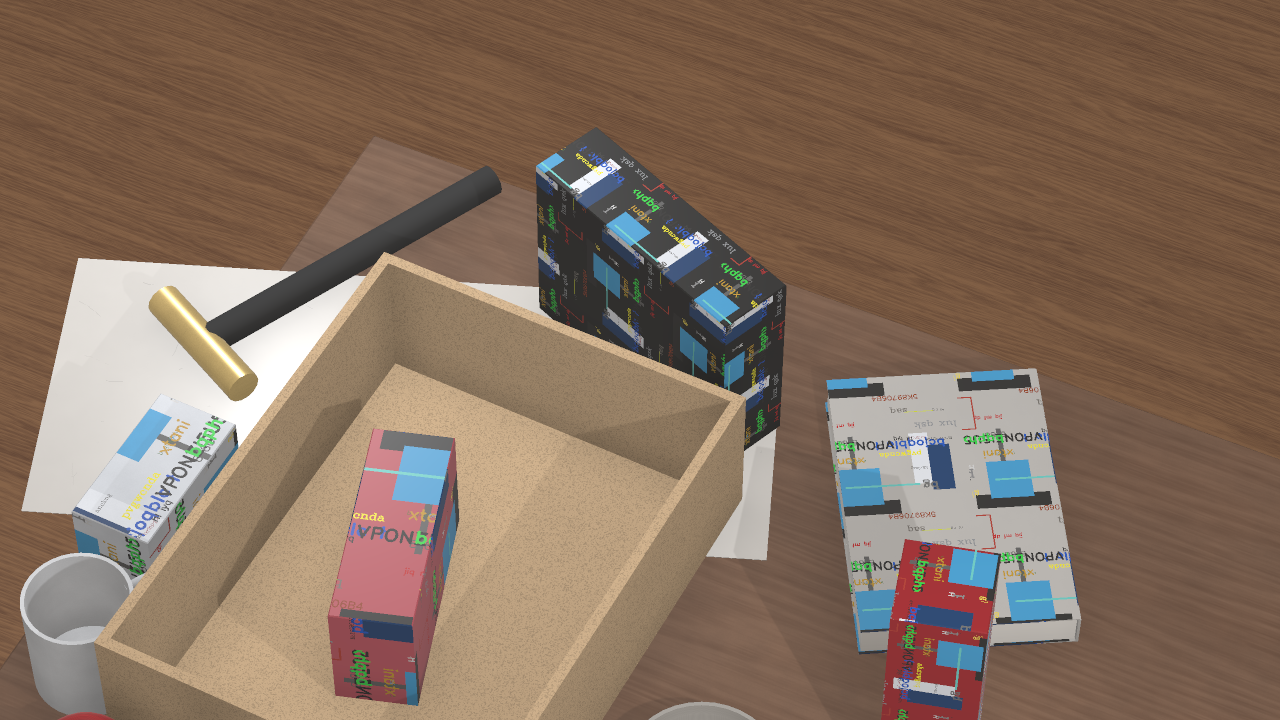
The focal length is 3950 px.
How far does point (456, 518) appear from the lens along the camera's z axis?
2.904 m

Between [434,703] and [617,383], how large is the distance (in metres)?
0.273

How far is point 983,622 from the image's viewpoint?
260.9 centimetres

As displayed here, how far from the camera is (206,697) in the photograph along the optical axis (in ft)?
8.808

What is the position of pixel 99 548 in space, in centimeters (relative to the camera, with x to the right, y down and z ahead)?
(-39.2, 13.7, 286.4)

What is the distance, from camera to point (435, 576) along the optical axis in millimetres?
2827

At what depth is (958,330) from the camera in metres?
3.874

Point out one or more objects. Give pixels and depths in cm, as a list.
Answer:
- book (952, 492): 290.8 cm

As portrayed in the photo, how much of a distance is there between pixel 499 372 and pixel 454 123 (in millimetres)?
1122

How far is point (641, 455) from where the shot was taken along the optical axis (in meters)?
2.945

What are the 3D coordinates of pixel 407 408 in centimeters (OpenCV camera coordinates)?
(-17.6, 3.7, 298.7)

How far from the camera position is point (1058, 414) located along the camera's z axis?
2.990 meters

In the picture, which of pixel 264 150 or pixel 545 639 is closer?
pixel 545 639

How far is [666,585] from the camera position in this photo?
9.304 ft

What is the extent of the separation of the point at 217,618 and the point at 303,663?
0.248 ft

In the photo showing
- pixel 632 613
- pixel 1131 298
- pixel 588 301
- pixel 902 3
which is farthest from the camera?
pixel 902 3

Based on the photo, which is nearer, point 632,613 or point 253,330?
point 632,613

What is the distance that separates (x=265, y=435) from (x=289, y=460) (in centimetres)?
6.4
